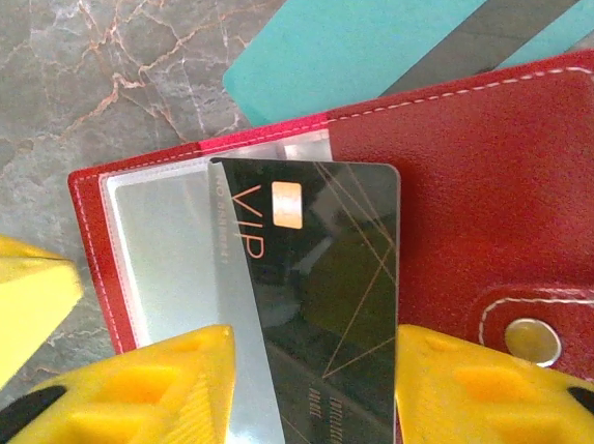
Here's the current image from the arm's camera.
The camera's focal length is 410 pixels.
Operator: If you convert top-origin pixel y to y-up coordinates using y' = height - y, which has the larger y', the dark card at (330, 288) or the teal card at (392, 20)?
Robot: the teal card
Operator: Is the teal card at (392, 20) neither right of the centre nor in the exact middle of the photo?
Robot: no
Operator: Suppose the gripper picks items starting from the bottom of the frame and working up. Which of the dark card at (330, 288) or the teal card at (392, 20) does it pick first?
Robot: the dark card
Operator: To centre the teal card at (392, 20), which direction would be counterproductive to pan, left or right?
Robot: left
